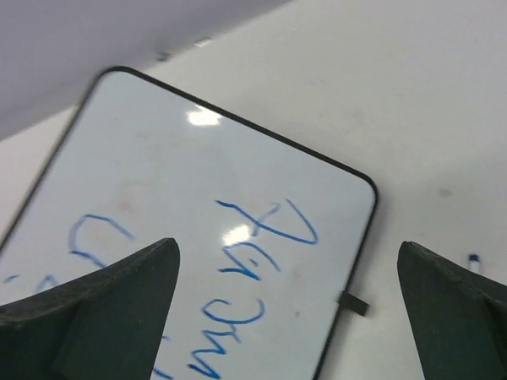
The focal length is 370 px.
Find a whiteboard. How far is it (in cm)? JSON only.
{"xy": [164, 169], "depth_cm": 33.8}
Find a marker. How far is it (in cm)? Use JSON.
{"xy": [472, 257], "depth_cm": 36.3}
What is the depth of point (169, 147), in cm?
34.2
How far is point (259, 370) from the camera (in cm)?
32.9
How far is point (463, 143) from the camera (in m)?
0.408
